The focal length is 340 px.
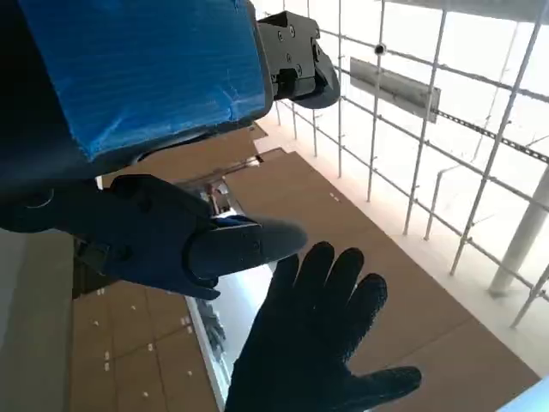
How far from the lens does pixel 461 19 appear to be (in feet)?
7.509

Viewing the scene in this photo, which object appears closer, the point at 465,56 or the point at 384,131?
the point at 465,56

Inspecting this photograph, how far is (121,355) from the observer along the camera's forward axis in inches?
81.15

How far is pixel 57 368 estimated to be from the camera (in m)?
1.968

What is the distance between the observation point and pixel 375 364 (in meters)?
1.834

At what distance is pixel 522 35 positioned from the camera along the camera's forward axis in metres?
2.001

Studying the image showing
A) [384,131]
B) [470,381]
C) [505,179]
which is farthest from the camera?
[384,131]

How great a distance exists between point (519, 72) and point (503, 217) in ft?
3.398

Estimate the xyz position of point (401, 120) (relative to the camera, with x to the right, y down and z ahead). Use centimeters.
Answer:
(118.7, -81.5, 311.9)

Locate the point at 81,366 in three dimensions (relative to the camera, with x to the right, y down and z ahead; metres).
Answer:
(-1.166, 0.961, 2.027)

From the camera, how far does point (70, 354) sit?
2100 millimetres

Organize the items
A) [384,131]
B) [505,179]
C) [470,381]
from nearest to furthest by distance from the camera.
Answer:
[470,381]
[505,179]
[384,131]

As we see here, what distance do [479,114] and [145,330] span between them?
277.4 centimetres

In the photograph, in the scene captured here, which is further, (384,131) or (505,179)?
(384,131)

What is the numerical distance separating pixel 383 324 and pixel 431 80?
1927 mm

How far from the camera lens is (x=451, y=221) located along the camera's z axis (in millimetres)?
2896

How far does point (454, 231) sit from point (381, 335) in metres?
1.352

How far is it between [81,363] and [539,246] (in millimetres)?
3116

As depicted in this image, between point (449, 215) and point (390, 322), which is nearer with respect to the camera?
point (390, 322)

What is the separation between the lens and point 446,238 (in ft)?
9.534

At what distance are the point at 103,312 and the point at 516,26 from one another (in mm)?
3224

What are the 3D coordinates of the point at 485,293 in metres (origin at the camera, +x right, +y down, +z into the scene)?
(1.608, 0.651, 2.532)

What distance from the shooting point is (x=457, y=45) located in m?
2.373
